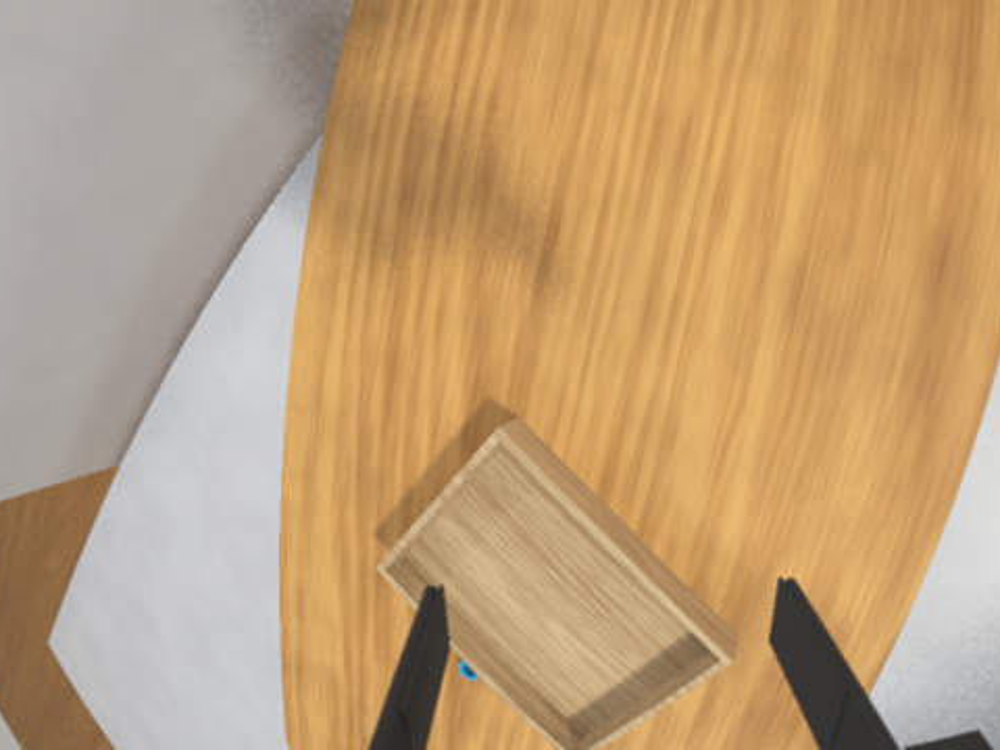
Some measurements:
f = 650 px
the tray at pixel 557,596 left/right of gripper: Left.
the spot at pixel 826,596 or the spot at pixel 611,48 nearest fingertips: The spot at pixel 826,596.
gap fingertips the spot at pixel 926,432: 8 in.
